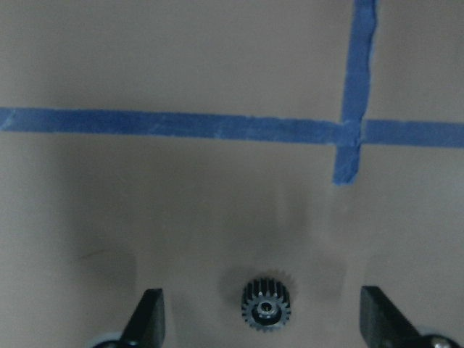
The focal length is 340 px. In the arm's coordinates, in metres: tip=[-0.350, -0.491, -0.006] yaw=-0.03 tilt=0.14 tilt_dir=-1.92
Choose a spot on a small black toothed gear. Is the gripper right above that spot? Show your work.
Small black toothed gear: pixel (266, 311)
Where the gripper would land: (260, 295)
Gap right in the image ~ 0.002 m
Gap up in the image ~ -0.002 m
Image right, in the arm's axes = (cos(yaw), sin(yaw)) = (cos(-0.03), sin(-0.03)) = (1.000, -0.030)
Image up, in the arm's axes = (-sin(yaw), cos(yaw)) = (0.030, 1.000)
Move = gap right * image right + gap up * image up = 0.002 * (1.000, -0.030) + (-0.002) * (0.030, 1.000) = (0.002, -0.002) m
Target = tip + move = (-0.350, -0.491) + (0.002, -0.002) = (-0.348, -0.493) m
Distance to move = sqrt(0.002**2 + (-0.002)**2) = 0.003 m
Lined up (within 0.02 m)? 0.003 < 0.02, so yes
